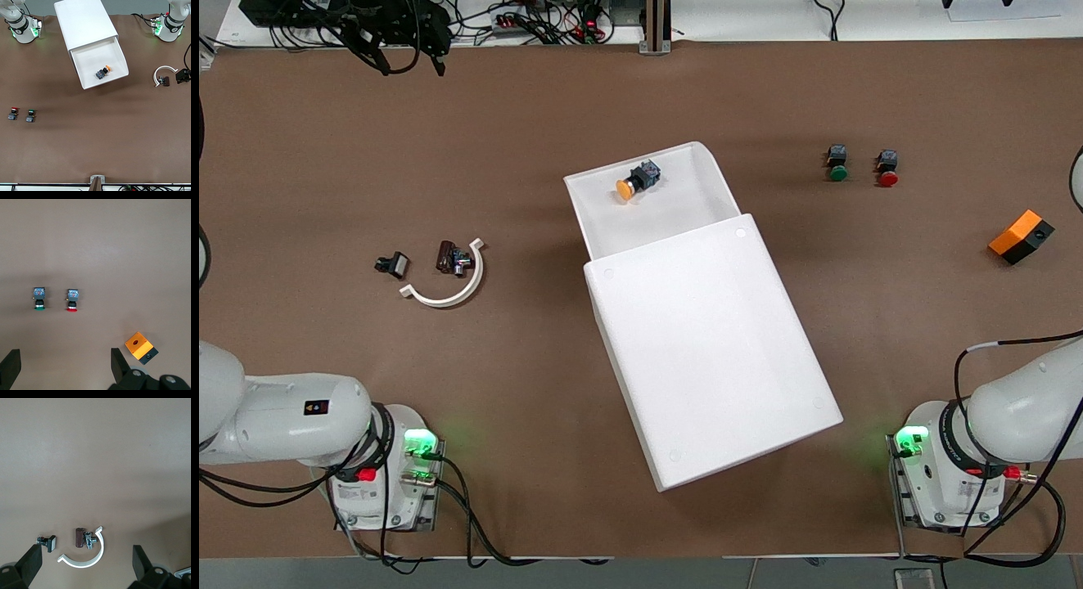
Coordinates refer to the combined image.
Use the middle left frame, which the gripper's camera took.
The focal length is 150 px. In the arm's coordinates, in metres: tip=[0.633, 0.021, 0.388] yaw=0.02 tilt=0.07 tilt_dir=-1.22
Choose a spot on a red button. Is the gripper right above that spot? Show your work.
Red button: pixel (72, 299)
Where the gripper would land: (69, 292)
Error right in the picture ≈ 0.011 m
Error up in the picture ≈ -0.025 m
Picture right, in the arm's axes = (cos(yaw), sin(yaw)) = (cos(0.02), sin(0.02)) = (1.000, 0.020)
Picture up, in the arm's axes = (-sin(yaw), cos(yaw)) = (-0.020, 1.000)
Move = error right · picture right + error up · picture up = 0.011 · (1.000, 0.020) + (-0.025) · (-0.020, 1.000) = (0.011, -0.025) m
Goal = tip + move = (0.633, 0.021) + (0.011, -0.025) = (0.644, -0.004) m
Length of the move = √(0.011² + (-0.025)²) = 0.027 m
Lined up (within 0.02 m)? 0.027 ≥ 0.02, so no
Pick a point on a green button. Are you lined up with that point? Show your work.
Green button: pixel (39, 299)
Where the gripper would land: (69, 292)
Error right in the picture ≈ -0.100 m
Error up in the picture ≈ -0.020 m
Picture right, in the arm's axes = (cos(yaw), sin(yaw)) = (cos(0.02), sin(0.02)) = (1.000, 0.020)
Picture up, in the arm's axes = (-sin(yaw), cos(yaw)) = (-0.020, 1.000)
Move = error right · picture right + error up · picture up = -0.100 · (1.000, 0.020) + (-0.020) · (-0.020, 1.000) = (-0.100, -0.022) m
Goal = tip + move = (0.633, 0.021) + (-0.100, -0.022) = (0.533, -0.001) m
Length of the move = √((-0.100)² + (-0.022)²) = 0.102 m
Lined up (within 0.02 m)? 0.102 ≥ 0.02, so no
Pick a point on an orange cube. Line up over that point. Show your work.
Orange cube: pixel (140, 346)
Where the gripper would land: (69, 292)
Error right in the picture ≈ 0.243 m
Error up in the picture ≈ -0.186 m
Picture right, in the arm's axes = (cos(yaw), sin(yaw)) = (cos(0.02), sin(0.02)) = (1.000, 0.020)
Picture up, in the arm's axes = (-sin(yaw), cos(yaw)) = (-0.020, 1.000)
Move = error right · picture right + error up · picture up = 0.243 · (1.000, 0.020) + (-0.186) · (-0.020, 1.000) = (0.247, -0.181) m
Goal = tip + move = (0.633, 0.021) + (0.247, -0.181) = (0.880, -0.160) m
Length of the move = √(0.247² + (-0.181)²) = 0.306 m
Lined up before the move (within 0.02 m)? 0.306 ≥ 0.02, so no
